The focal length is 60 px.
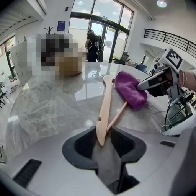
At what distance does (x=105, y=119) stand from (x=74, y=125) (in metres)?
0.07

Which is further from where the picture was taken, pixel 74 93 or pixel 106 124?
pixel 74 93

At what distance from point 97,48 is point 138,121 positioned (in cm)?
199.2

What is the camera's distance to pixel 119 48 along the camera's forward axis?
2.84 m

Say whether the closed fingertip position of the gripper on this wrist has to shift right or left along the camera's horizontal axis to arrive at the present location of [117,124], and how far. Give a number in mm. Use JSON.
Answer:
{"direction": "right", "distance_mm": 28}

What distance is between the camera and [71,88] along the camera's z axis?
19.2 cm

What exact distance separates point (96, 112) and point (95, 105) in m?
0.02

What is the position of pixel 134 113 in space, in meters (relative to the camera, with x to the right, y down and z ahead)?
(0.102, 0.046, 0.143)

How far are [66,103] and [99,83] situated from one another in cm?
14.8

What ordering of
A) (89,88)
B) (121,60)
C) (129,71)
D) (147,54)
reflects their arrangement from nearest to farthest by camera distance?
(89,88) → (129,71) → (121,60) → (147,54)

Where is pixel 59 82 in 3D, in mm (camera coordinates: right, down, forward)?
(-159, -66, 215)

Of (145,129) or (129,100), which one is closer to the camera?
(145,129)

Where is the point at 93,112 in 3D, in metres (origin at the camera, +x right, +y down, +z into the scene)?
(-0.012, 0.034, 0.136)

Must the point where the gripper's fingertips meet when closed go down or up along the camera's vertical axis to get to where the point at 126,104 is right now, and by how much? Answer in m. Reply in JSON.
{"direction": "up", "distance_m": 0.033}

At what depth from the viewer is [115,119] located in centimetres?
12.3

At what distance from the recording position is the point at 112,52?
9.506 feet

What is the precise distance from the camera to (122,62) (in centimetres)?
267.5

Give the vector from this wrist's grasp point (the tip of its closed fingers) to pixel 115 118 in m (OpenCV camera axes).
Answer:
(0.025, -0.005, 0.016)

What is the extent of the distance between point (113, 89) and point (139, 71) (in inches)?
27.44

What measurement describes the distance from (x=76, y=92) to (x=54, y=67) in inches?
15.09

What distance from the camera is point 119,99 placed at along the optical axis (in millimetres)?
179

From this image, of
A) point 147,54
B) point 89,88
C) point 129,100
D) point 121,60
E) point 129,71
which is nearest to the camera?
point 129,100

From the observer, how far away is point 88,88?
0.659 feet

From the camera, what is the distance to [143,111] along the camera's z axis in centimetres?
15.1

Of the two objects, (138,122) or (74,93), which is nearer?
(138,122)

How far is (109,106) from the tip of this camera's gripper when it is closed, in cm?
5.0

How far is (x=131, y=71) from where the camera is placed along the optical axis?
0.51 metres
